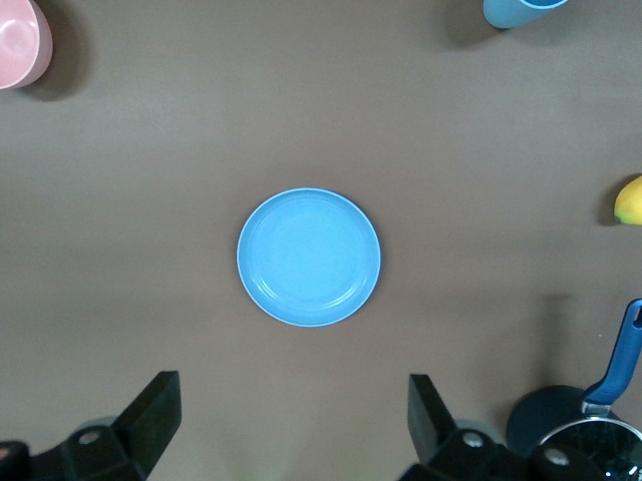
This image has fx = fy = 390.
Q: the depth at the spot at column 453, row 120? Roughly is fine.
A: 20 inches
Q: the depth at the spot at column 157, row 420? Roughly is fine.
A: 5 inches
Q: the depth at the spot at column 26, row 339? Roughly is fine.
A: 24 inches
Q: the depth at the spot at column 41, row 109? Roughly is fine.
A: 21 inches
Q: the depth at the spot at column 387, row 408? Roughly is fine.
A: 24 inches
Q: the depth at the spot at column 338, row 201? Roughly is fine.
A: 21 inches
